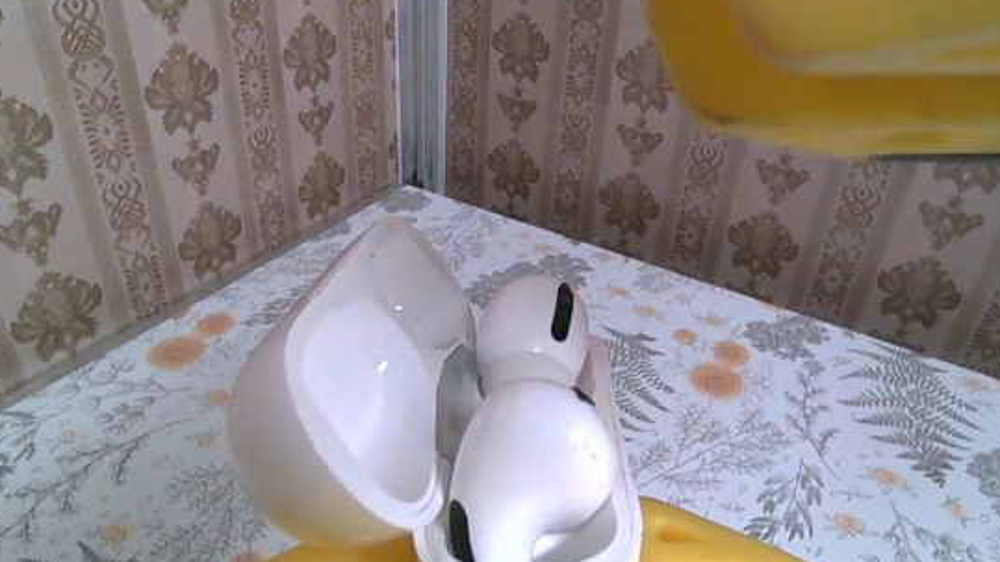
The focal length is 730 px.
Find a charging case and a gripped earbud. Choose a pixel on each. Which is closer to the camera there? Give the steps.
Charging case: at (355, 397), depth ≈ 6.6 cm
Gripped earbud: at (533, 332), depth ≈ 9.2 cm
Compare the depths: 6.6 < 9.2
Closer to the camera: charging case
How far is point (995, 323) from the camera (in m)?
0.618
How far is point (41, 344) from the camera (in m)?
0.535
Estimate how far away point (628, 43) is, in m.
0.683
